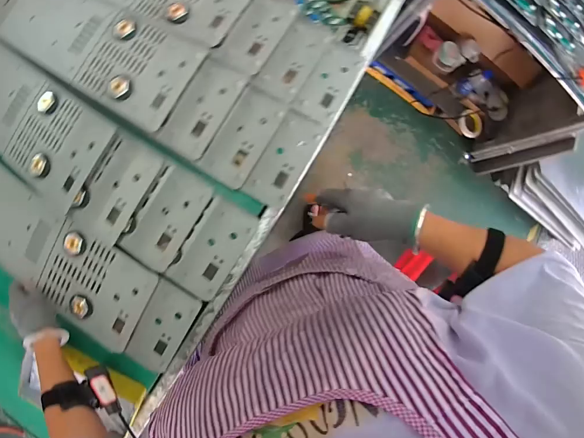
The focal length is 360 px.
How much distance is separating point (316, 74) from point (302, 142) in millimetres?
109

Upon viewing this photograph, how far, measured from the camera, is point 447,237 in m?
0.351

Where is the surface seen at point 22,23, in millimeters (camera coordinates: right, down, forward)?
(-469, -327, 424)

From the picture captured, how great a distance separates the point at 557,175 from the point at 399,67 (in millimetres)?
966

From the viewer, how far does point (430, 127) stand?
4.575ft

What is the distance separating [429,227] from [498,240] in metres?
0.078

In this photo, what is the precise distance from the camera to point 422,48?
4.007 ft

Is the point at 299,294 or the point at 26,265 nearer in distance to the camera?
the point at 299,294

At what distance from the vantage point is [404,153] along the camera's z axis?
1.386 meters

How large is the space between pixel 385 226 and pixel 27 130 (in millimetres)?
515

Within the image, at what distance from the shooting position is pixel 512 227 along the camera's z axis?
154.3 centimetres

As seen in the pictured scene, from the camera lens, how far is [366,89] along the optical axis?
1.333m

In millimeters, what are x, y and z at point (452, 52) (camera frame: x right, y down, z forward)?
(588, -572, 1088)

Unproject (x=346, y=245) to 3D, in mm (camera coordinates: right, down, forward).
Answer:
(80, 40, 524)

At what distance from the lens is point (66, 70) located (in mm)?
430

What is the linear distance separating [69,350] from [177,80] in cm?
45.0

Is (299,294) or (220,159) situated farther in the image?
(220,159)

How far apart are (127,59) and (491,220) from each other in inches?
64.41

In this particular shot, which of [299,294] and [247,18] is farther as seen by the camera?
[247,18]

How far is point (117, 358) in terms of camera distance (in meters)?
0.500

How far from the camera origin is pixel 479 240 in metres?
0.339
